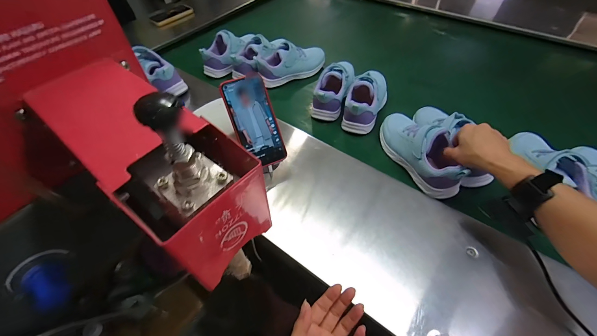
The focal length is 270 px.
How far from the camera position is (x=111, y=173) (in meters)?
0.162

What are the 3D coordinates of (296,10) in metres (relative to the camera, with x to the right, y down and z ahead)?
(-0.010, -0.708, 1.209)

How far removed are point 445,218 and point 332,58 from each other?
101.7cm

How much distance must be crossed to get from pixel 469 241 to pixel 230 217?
423 millimetres

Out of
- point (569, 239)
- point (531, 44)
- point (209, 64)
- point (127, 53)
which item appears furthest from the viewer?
point (531, 44)

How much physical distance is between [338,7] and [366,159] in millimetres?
883

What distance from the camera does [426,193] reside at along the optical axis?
51.0 centimetres

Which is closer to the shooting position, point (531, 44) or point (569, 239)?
point (569, 239)

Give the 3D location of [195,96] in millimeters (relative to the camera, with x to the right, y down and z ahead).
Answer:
(-277, -191, 720)

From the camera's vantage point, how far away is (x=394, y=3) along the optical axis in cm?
102.4

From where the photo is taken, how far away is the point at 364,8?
1.102m

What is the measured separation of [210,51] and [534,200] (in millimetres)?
784

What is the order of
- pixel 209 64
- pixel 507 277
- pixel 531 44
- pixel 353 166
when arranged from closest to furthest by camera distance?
pixel 507 277, pixel 353 166, pixel 209 64, pixel 531 44

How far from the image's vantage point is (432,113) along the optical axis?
593 millimetres

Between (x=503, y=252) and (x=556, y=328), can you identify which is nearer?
(x=556, y=328)

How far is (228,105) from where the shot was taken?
1.522ft

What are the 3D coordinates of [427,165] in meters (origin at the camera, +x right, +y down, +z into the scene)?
(0.236, -0.004, 0.490)

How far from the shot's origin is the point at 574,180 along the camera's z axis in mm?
461

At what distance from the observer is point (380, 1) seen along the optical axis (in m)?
1.054

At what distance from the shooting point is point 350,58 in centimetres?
124.9

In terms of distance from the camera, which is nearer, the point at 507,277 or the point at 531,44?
the point at 507,277

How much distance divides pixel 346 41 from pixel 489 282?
1.104m

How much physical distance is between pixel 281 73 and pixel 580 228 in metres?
0.647
